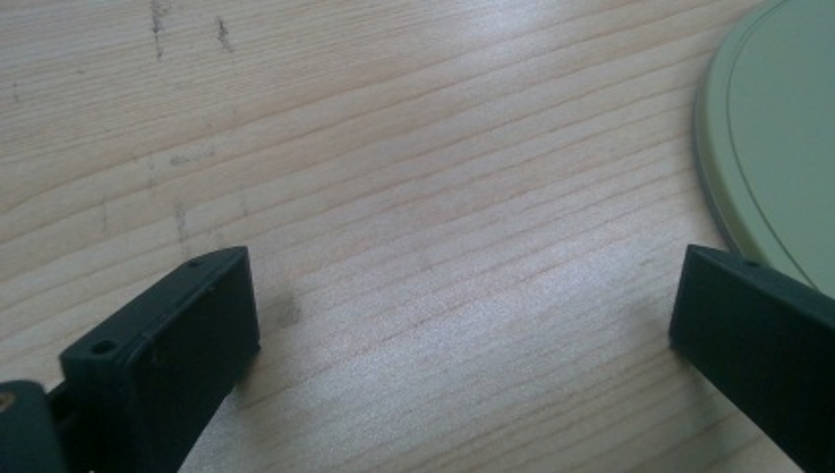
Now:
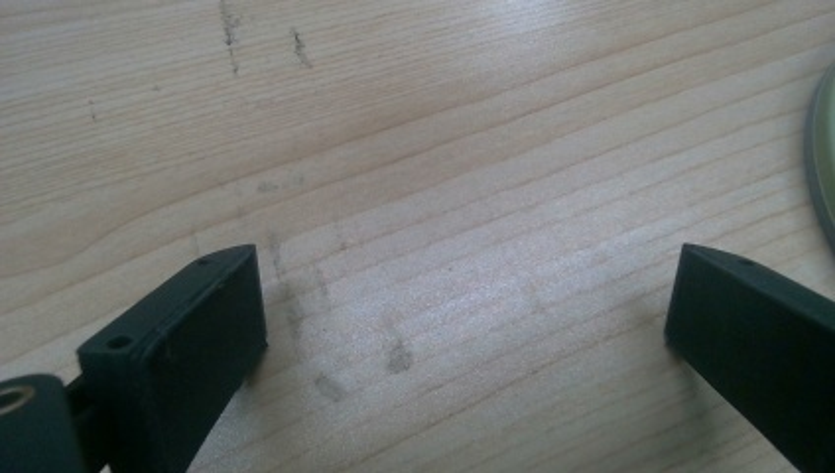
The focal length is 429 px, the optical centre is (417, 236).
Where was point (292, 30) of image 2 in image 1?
[217, 18]
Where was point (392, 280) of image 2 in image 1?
[290, 243]
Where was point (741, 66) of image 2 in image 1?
[642, 45]
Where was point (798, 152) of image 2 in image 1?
[689, 122]
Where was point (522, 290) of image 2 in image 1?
[414, 251]
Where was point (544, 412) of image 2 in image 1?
[426, 364]
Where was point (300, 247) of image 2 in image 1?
[204, 214]
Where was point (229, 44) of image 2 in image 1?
[156, 31]
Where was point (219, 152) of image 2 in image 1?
[136, 129]
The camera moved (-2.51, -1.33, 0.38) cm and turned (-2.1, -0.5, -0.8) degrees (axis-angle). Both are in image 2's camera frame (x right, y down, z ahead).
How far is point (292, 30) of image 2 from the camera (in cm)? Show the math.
Match in image 1: (217, 18)
Lens distortion: small
Corrected for the turn = (217, 18) rotated by (2.1, 0.5, 0.8) degrees = (221, -4)
Parallax in x = 221 - 292 = -71 px
Pixels from centre = 221 - 417 = -196 px
Depth = (focal length * move right - pixels from centre * move ahead) / parallax = (429 * (-2.51) - (-196) * 0.38) / (-71) = (-1076.79 - (-74.48)) / (-71) = -1002.31 / (-71) = 14.1 cm
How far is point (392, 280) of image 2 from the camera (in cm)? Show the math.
Match in image 1: (290, 243)
Lens distortion: small
Corrected for the turn = (290, 243) rotated by (2.1, 0.5, 0.8) degrees = (294, 226)
Parallax in x = 294 - 392 = -98 px
Pixels from centre = 294 - 417 = -123 px
Depth = (focal length * move right - pixels from centre * move ahead) / parallax = (429 * (-2.51) - (-123) * 0.38) / (-98) = (-1076.79 - (-46.74)) / (-98) = -1030.05 / (-98) = 10.5 cm
